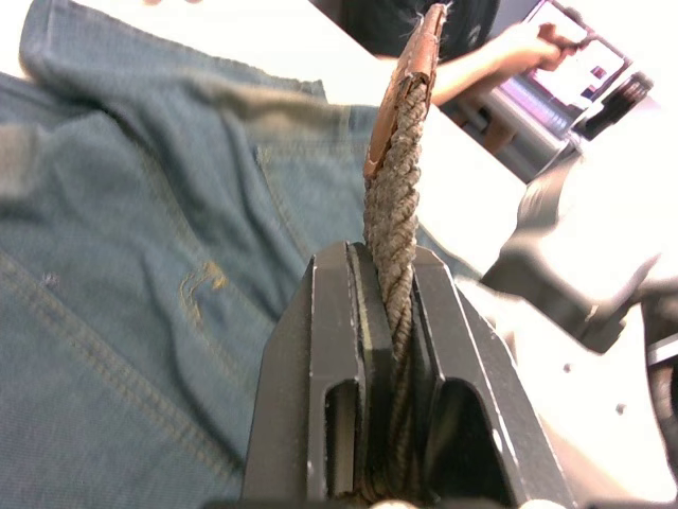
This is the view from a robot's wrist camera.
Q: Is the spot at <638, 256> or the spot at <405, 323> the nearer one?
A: The spot at <405, 323>
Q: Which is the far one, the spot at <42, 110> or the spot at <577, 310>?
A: The spot at <42, 110>
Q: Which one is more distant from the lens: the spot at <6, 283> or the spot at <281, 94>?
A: The spot at <281, 94>
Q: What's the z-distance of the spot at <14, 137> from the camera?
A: 22.7 centimeters
